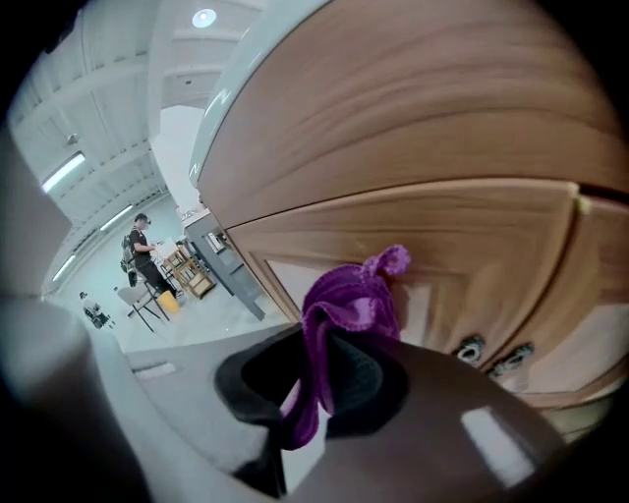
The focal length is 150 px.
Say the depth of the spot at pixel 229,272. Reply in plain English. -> The camera sees the spot at pixel 229,272 at a depth of 83.5 cm.
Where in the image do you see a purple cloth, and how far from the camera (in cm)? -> 346,303, 9.9 cm
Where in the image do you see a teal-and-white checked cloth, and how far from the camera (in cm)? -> I can't spot any teal-and-white checked cloth.
